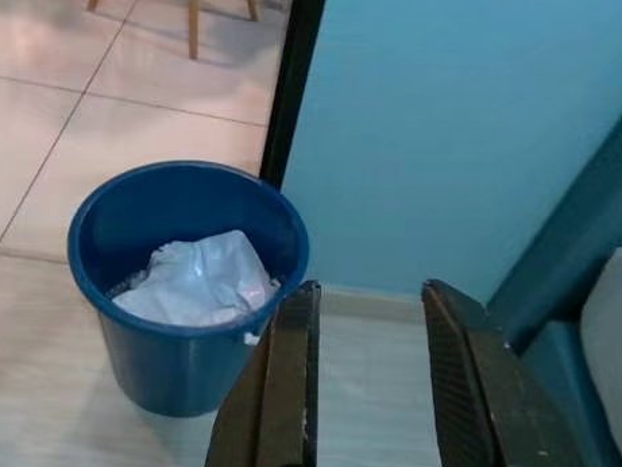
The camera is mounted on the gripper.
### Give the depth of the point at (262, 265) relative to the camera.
The camera is 32.7 in from the point at (262, 265).

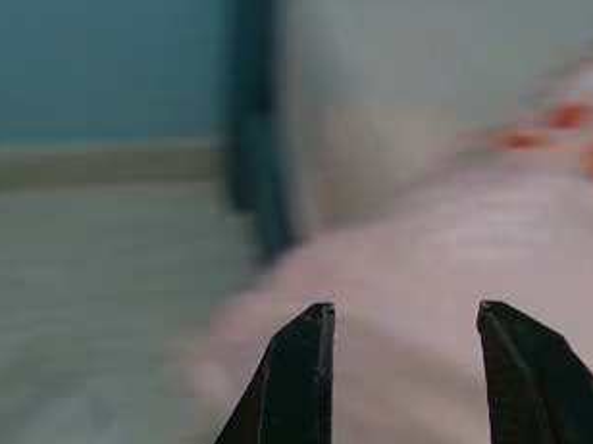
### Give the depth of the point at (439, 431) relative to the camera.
The camera is 11.3 in from the point at (439, 431).

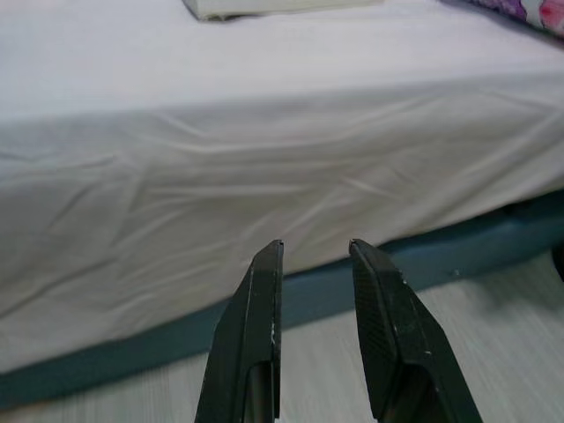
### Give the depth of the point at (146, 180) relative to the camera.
The camera is 9.3 in from the point at (146, 180).

